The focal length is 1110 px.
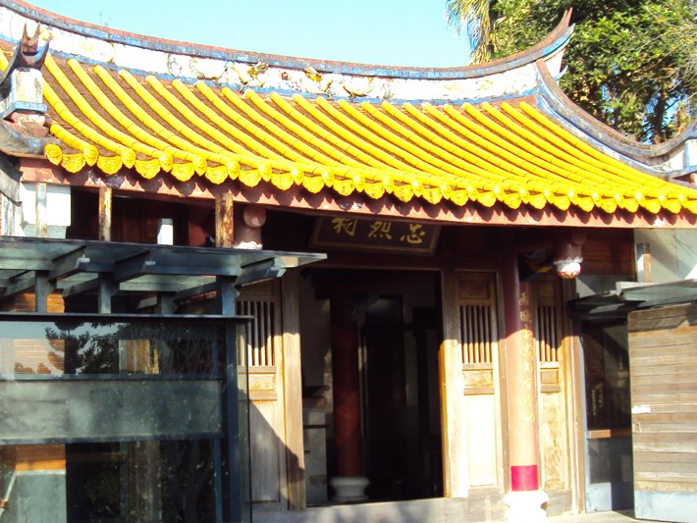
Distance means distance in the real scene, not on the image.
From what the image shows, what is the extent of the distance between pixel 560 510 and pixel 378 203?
418 centimetres

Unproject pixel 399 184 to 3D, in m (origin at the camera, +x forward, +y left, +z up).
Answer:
(8.76, -0.39, 0.60)

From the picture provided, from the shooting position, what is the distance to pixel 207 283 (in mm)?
7311

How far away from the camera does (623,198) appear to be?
31.8 feet

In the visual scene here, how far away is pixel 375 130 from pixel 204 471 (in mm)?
4827

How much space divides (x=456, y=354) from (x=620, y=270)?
2113 millimetres

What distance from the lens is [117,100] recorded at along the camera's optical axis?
31.8 feet

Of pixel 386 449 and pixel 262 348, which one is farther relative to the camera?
pixel 386 449

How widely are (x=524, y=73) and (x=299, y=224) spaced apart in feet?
13.4

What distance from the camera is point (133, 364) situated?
6.87 m

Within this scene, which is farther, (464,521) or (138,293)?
(464,521)

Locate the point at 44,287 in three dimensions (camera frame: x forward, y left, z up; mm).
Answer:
(6795, 1881, -158)

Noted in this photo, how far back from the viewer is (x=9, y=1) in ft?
32.2

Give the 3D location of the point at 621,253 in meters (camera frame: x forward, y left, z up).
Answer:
(11.72, -2.81, 0.08)

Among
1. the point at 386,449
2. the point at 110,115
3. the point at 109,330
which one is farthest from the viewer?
the point at 386,449

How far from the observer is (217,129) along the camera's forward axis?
9.61 metres

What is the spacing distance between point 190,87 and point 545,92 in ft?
13.5

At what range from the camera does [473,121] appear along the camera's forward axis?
11979mm

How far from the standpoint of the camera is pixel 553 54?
12.9 metres

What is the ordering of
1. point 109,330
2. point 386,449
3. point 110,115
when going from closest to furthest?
point 109,330
point 110,115
point 386,449

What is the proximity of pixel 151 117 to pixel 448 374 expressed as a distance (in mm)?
3746

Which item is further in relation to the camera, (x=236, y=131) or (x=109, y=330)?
(x=236, y=131)

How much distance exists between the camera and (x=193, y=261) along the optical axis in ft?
22.8
